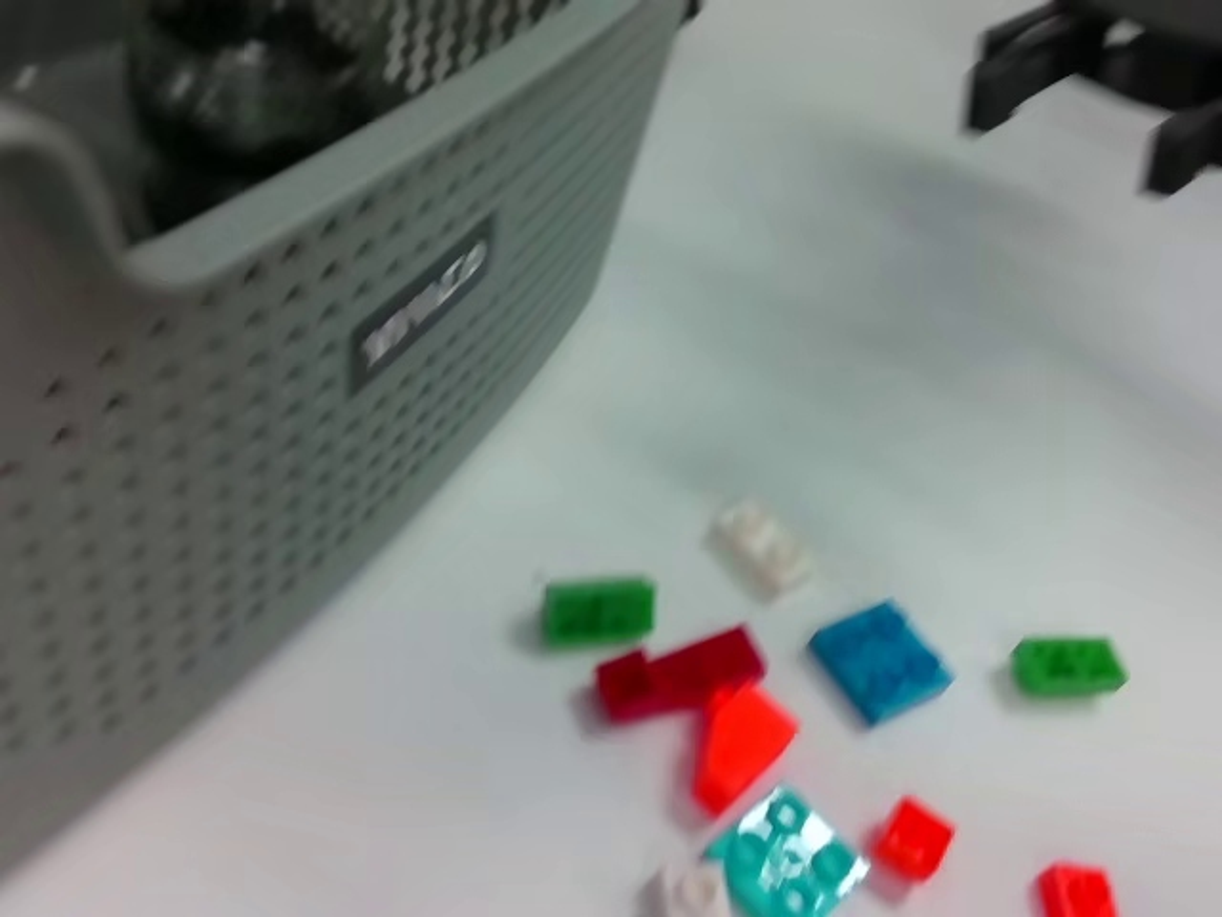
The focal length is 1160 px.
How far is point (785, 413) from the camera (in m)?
0.426
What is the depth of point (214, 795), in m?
0.285
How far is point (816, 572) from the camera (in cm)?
37.8
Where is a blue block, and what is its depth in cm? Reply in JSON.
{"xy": [877, 658], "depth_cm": 34.8}
